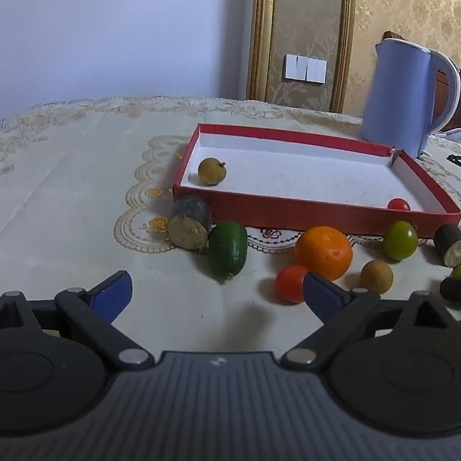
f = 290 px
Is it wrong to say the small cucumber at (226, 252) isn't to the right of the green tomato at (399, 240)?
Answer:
no
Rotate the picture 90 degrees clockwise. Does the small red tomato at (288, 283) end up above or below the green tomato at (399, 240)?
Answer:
above
